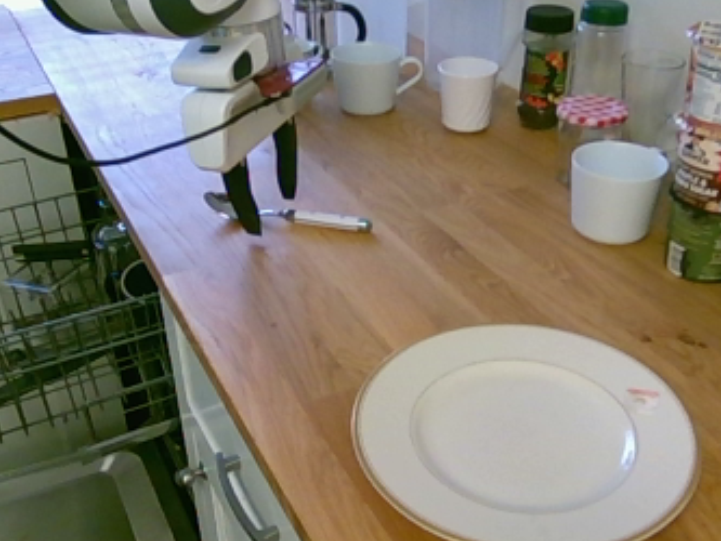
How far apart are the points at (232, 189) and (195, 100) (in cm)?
11.2
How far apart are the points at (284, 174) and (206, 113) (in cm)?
18.3
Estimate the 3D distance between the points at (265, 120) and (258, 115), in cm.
1.3
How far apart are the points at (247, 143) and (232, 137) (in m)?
0.03
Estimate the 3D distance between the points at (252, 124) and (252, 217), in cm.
10.0
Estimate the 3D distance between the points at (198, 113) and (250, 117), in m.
0.07
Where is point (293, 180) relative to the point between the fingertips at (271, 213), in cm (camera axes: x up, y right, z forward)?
3.8, 2.3, 1.5
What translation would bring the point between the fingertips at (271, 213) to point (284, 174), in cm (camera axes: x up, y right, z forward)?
4.6, 1.3, 1.5
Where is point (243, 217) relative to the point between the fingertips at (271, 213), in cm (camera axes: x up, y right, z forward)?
-0.9, -2.3, -4.9
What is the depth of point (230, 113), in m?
0.80
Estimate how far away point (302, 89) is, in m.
0.92
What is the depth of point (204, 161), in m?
0.80
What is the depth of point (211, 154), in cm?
79.3
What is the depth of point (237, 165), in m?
0.83
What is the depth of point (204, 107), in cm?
77.6
